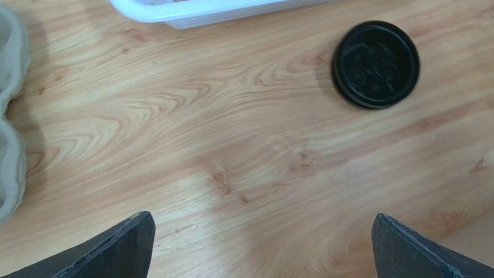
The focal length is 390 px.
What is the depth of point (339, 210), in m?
0.414
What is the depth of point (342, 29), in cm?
43.3
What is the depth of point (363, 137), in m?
0.423
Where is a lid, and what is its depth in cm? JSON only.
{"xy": [374, 65], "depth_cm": 40.9}
